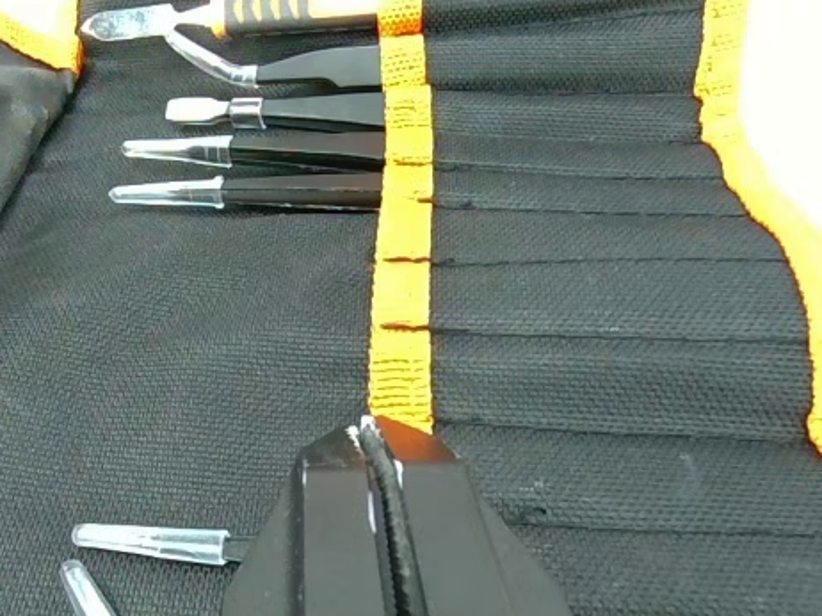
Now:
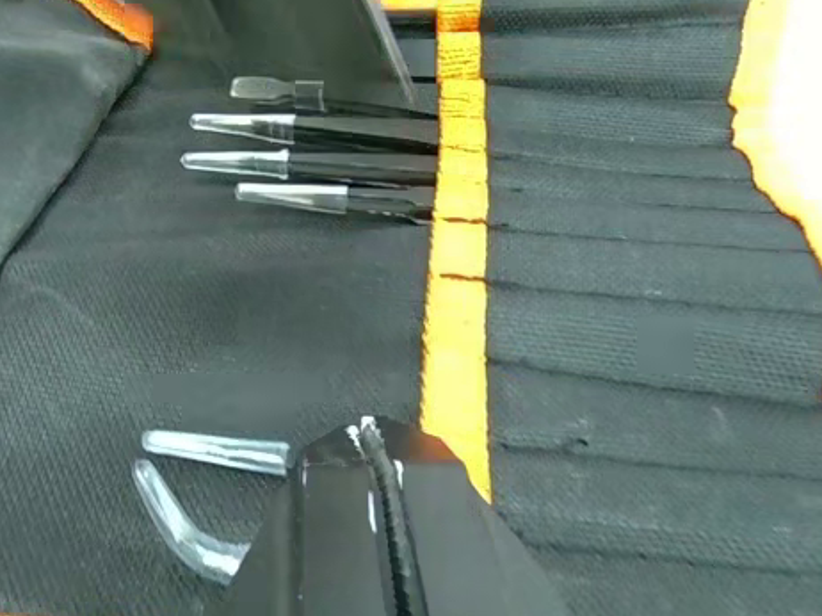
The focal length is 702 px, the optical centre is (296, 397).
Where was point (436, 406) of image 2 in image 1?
hidden
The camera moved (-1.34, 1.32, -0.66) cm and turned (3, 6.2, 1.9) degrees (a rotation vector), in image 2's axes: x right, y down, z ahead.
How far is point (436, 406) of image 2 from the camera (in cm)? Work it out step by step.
Same point in image 1: hidden, so can't triangulate
Depth ~ 11.3 cm
